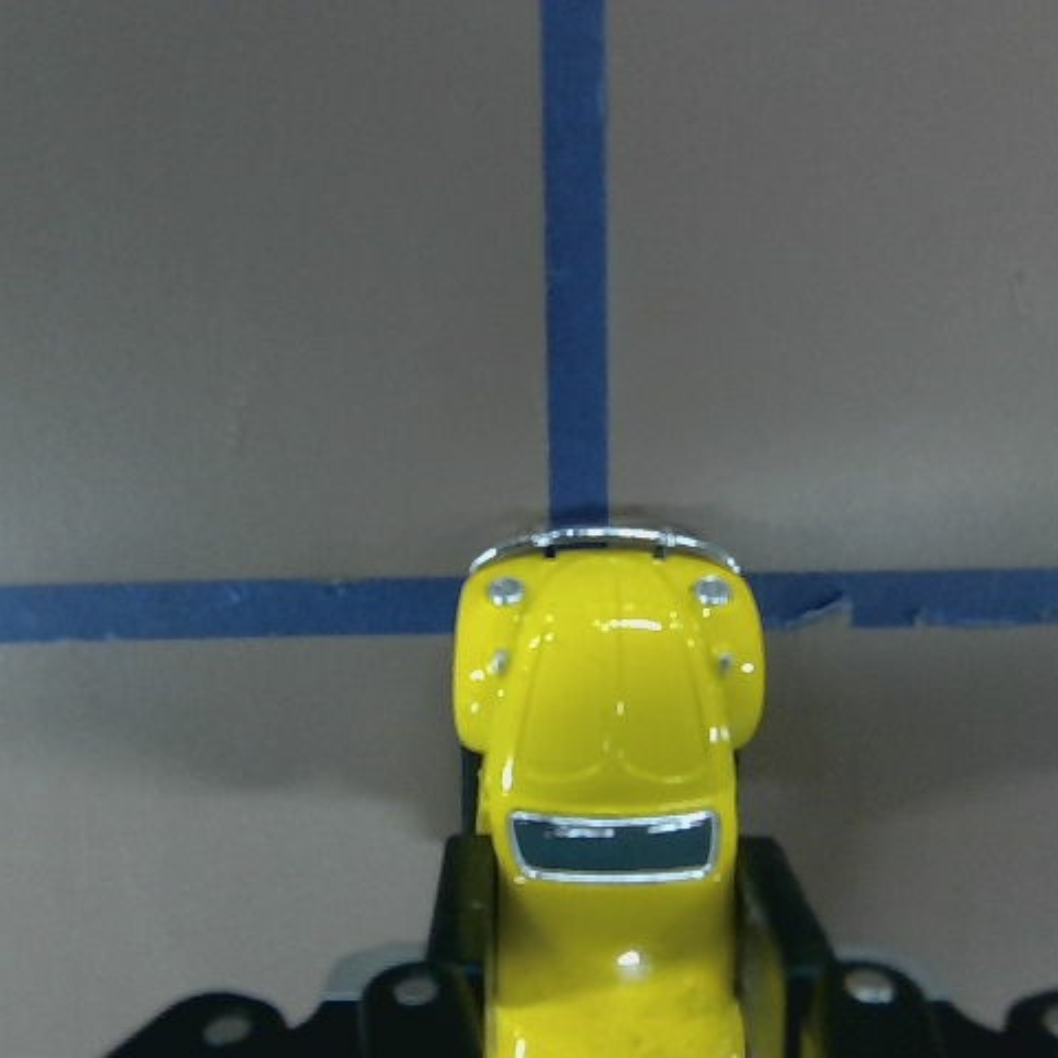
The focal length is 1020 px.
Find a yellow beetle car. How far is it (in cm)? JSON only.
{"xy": [609, 644], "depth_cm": 14.3}
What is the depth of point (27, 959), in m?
0.17
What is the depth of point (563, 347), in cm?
16.2
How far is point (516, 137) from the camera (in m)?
0.16
